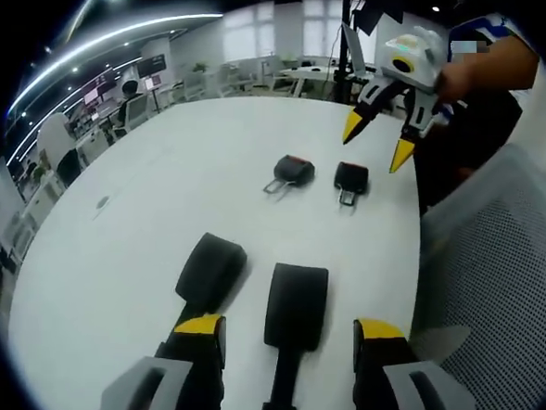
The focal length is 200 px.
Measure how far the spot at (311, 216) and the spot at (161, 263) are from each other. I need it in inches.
7.8
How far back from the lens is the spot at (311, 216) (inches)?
9.6
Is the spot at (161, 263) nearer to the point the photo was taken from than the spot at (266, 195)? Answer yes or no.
Yes.
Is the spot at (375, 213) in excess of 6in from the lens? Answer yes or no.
Yes.
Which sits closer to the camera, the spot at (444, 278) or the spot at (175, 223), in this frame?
spot at (444, 278)
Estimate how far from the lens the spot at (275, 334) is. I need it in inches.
5.3
